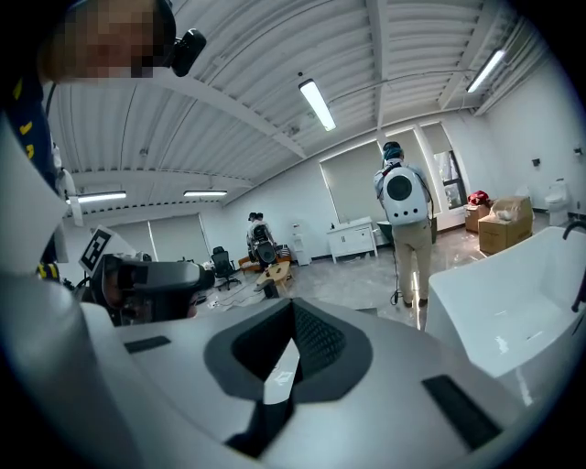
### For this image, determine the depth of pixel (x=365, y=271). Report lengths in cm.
around 226.0 cm

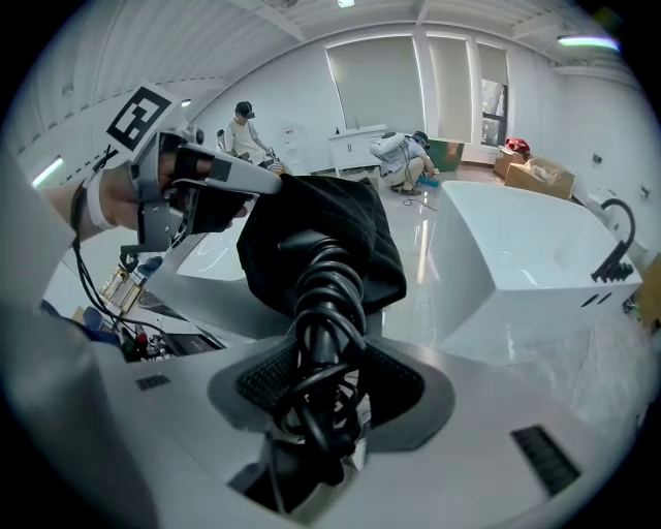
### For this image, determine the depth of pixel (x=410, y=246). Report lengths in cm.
around 125.0 cm

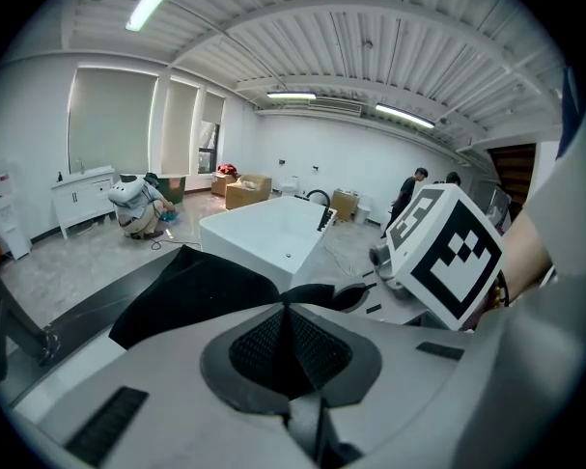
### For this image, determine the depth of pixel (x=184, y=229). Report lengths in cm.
around 176.9 cm

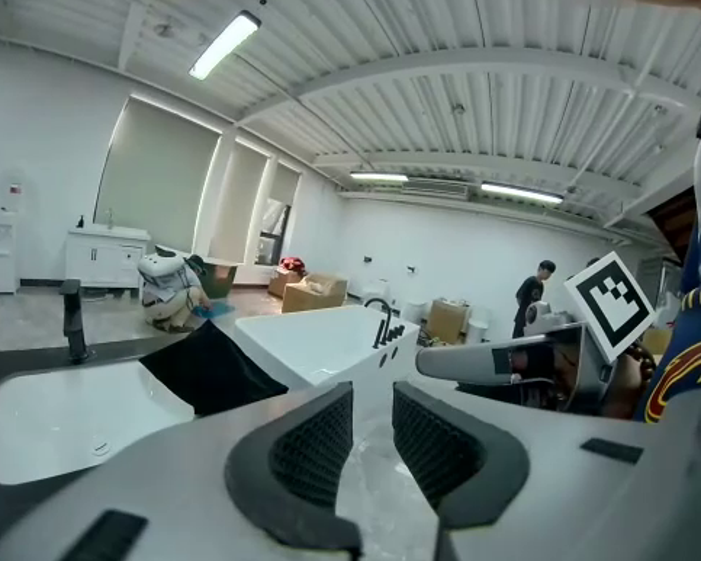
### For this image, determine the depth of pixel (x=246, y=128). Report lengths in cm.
around 305.2 cm

